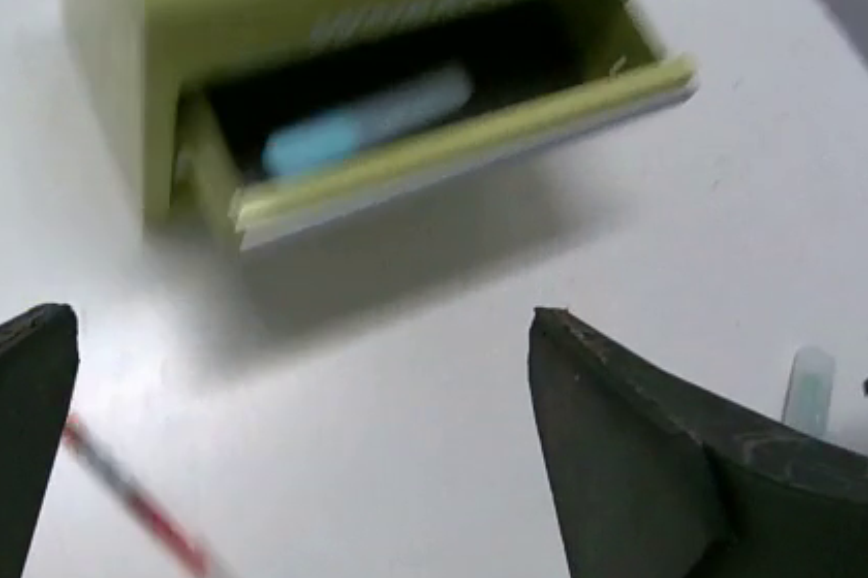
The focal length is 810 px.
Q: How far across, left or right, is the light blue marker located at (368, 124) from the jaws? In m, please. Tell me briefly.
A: 0.024 metres right, more or less.
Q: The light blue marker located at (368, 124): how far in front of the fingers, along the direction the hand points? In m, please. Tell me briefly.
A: 0.210 metres along the approach axis.
